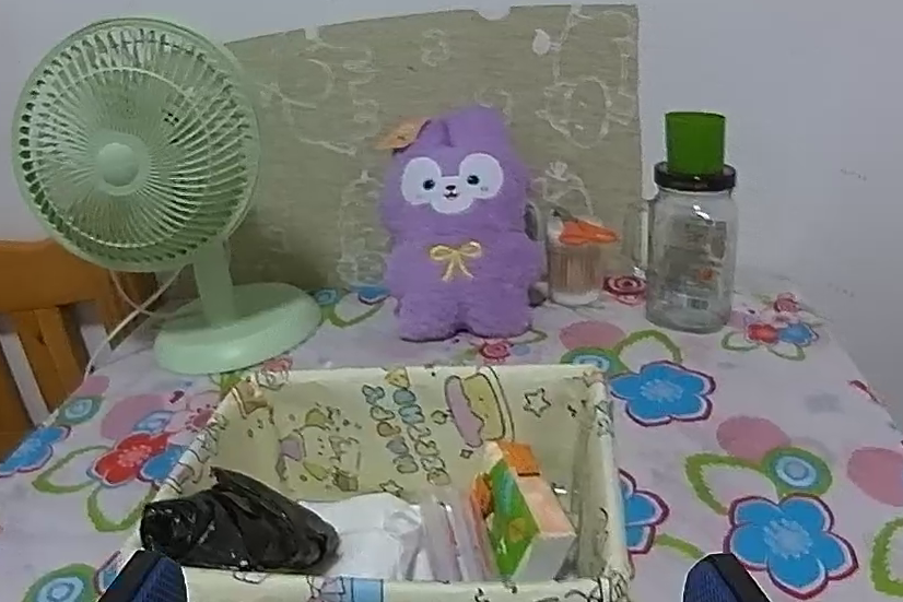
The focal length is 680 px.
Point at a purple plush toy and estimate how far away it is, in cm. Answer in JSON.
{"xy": [456, 229], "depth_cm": 57.1}
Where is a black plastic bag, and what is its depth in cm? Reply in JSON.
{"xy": [243, 524], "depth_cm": 25.3}
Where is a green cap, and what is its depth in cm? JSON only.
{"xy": [695, 143], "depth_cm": 49.2}
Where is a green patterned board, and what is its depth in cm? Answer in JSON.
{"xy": [330, 87], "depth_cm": 63.5}
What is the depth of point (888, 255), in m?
0.63
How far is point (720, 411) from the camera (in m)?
0.46
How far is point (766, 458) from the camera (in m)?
0.40
